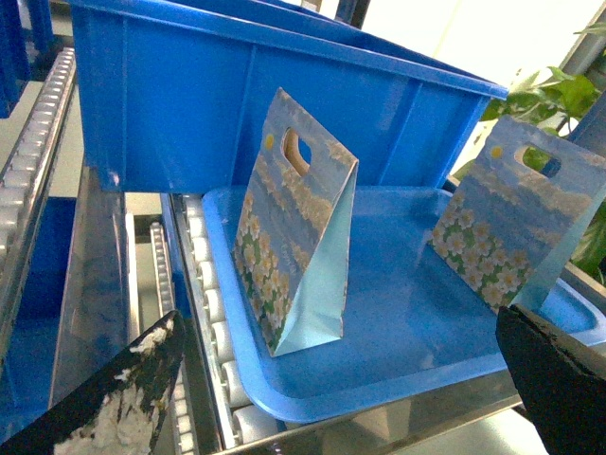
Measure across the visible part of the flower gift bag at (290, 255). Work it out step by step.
True size ≈ 16.9 cm
Edges: (282, 354), (304, 109)
Size in pixels = √((304 - 282)² + (354 - 109)²) = 246 px
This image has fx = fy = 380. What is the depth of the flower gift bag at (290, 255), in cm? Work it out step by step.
Depth = focal length × true size / size in pixels = 380 × 16.9 / 246 = 26.1 cm
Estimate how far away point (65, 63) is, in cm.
77.0
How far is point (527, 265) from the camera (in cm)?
33.1
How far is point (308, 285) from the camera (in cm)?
24.2
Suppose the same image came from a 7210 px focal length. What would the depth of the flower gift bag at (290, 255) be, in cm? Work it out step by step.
Depth = focal length × true size / size in pixels = 7210 × 16.9 / 246 = 495.3 cm
